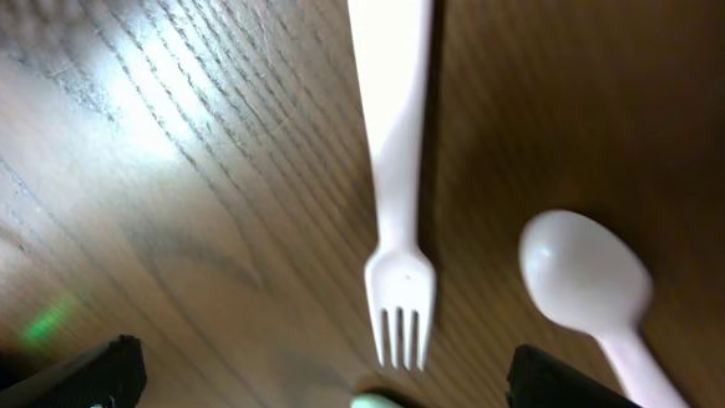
Question: How much more forward travel do the fingers need to be level with the white utensil located at (588, 278)? A rough figure will do.
Answer: about 2 inches

Question: how much left or right till im lined up with the white utensil located at (588, 278)
A rough figure will do.
Answer: right by 4 inches

Question: The white fork located at (391, 23), relative to the gripper: left side or right side?
Answer: right

Question: Moving forward 4.6 inches along where it's aimed, does the hand stay short of the white fork located at (391, 23)?
Answer: no

Question: In the wrist-mounted camera's picture, how far above or below the tool's aim does the white fork located at (391, 23) appear? A rough figure will do.
Answer: up by 3 inches

